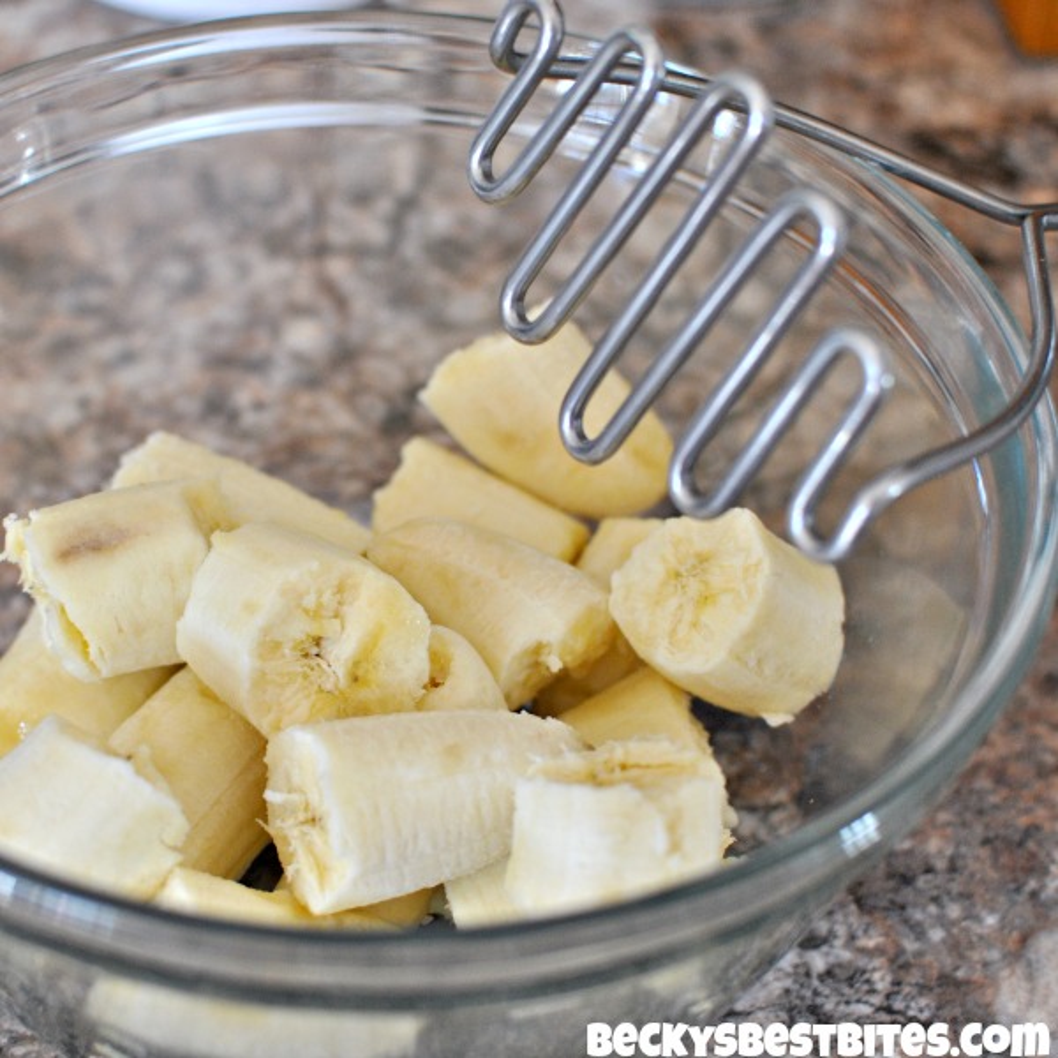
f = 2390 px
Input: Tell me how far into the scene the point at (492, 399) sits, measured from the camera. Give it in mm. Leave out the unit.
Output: 452
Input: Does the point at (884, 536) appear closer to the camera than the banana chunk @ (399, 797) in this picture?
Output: No.
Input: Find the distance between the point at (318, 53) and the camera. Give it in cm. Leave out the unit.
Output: 46.5
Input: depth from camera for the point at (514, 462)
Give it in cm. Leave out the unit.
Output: 46.0
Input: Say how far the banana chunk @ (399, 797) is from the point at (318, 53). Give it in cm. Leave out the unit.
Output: 17.0
